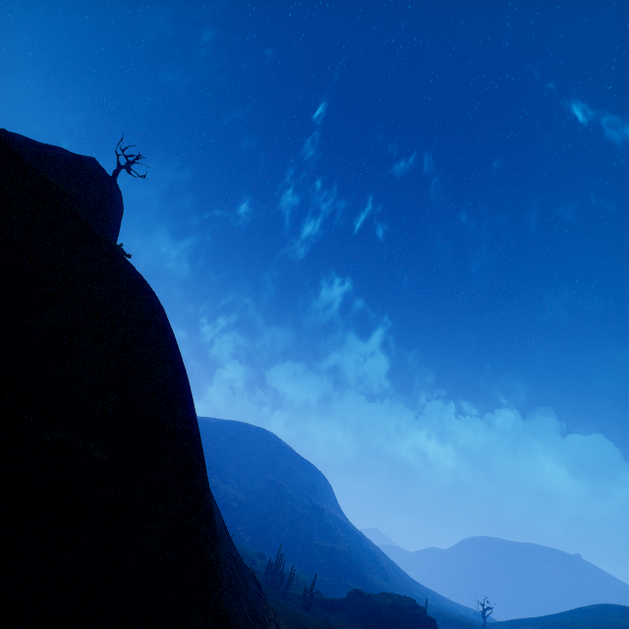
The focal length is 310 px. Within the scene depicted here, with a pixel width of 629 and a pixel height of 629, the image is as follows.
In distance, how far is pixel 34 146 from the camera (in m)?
16.9

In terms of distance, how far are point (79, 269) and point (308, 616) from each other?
4485cm

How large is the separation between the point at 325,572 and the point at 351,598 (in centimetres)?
2999

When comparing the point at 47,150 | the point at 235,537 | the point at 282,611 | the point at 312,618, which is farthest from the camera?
the point at 235,537

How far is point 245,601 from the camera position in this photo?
1848 centimetres

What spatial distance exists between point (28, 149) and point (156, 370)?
14447 mm

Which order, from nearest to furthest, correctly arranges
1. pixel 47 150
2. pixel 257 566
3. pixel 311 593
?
1. pixel 47 150
2. pixel 311 593
3. pixel 257 566

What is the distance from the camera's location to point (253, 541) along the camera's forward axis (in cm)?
7881

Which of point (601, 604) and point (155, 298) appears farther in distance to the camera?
point (601, 604)

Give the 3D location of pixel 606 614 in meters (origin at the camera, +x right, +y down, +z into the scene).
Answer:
(69.78, 71.66, 75.06)

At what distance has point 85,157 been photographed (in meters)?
19.9

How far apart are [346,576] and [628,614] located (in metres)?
67.2

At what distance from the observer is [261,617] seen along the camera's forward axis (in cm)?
2033

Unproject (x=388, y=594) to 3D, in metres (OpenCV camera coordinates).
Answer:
(12.02, 45.29, 50.94)

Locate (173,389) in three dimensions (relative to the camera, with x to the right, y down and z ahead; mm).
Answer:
(-5227, 2787, 11656)

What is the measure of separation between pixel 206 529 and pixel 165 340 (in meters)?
6.86

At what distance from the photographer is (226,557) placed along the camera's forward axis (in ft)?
61.8

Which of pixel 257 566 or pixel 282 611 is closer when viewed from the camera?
pixel 282 611

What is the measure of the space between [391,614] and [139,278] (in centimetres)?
5810

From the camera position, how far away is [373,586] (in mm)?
79125

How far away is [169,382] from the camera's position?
11.7 m

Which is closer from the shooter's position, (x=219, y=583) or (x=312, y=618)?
(x=219, y=583)

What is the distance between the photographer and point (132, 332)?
37.5ft
